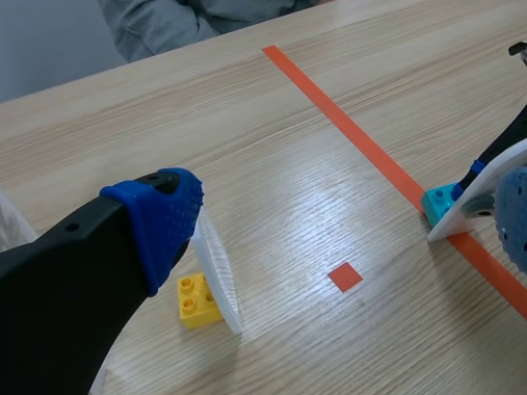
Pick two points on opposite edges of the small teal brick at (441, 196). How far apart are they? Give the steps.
Real span ≈ 3.5 cm
Edges: (425, 213), (454, 184)
Apparent span = √((454 - 425)² + (213 - 184)²) = 41 px
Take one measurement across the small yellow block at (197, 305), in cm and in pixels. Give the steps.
Real span ≈ 3.6 cm
Edges: (188, 275), (203, 324)
Apparent span = √((203 - 188)² + (324 - 275)²) = 51 px
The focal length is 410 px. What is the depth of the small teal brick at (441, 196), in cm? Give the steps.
Distance = focal length × real span / apparent span = 410 × 3.5 / 41 = 35.0 cm
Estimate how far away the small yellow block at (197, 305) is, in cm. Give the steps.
Distance = focal length × real span / apparent span = 410 × 3.6 / 51 = 28.9 cm
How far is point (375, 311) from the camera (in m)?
0.300
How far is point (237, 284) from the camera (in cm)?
31.6
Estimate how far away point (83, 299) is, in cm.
7.6
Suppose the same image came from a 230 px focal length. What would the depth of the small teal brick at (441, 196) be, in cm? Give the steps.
Distance = focal length × real span / apparent span = 230 × 3.5 / 41 = 19.6 cm
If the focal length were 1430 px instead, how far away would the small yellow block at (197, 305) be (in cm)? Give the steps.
Distance = focal length × real span / apparent span = 1430 × 3.6 / 51 = 100.9 cm
